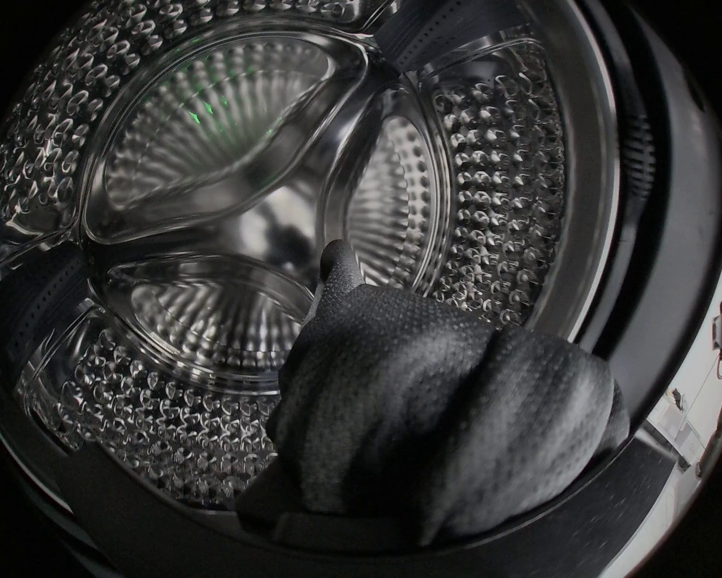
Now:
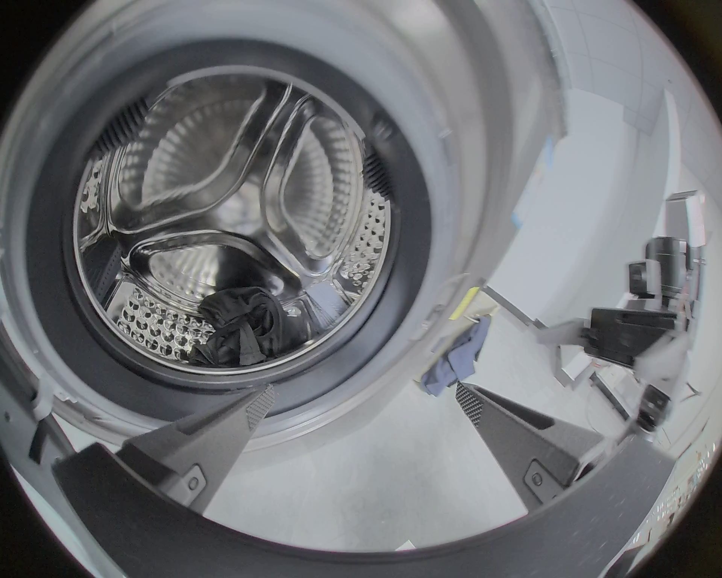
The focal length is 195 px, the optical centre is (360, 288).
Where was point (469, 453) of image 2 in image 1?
out of view
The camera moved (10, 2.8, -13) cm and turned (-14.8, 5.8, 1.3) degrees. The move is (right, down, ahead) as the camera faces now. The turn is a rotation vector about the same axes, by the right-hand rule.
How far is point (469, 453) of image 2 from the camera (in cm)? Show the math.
Same point in image 1: out of view, so can't triangulate
Estimated depth ≈ 48.1 cm
